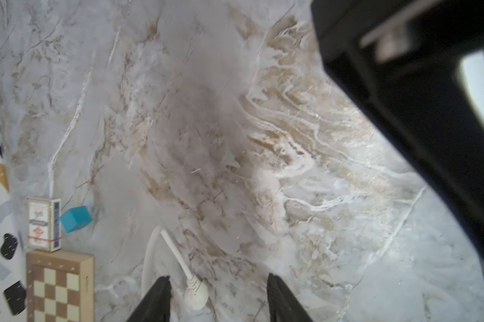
How much more must the gripper move forward for its fingers to be level with the teal cube?
A. 20 cm
B. 35 cm
A
In this wrist-cam shot, is the chessboard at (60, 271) on the left or the right side of the fingers?
A. right
B. left
B
Would moving the gripper 7 cm in its pointing direction leave it still before the chessboard?
A. No
B. Yes
B
how far left-right is the teal cube relative to the hand
A. 24 cm left
B. 24 cm right
A
